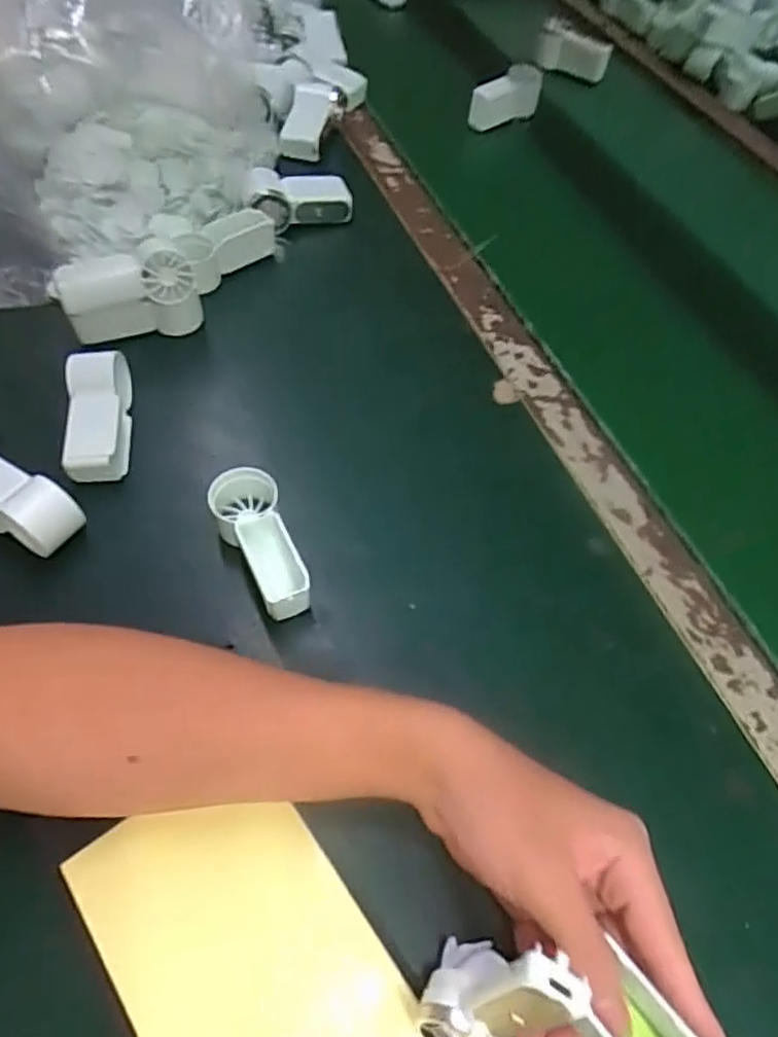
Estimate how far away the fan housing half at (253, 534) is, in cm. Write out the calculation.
Edge pixels: (231, 468), (290, 619)
Physical size ~ 9.8 cm
Size in the image = sqrt((290 - 231)**2 + (619 - 468)**2) = 162 px
Focal length ~ 660 px
Distance from the camera = focal length * physical size / size in the image = 660 * 9.8 / 162 = 39.9 cm
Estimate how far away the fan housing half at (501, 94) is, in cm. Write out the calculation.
Edge pixels: (469, 107), (542, 84)
Physical size ~ 9.0 cm
Size in the image = sqrt((542 - 469)**2 + (107 - 84)**2) = 77 px
Distance from the camera = focal length * physical size / size in the image = 660 * 9.0 / 77 = 77.1 cm
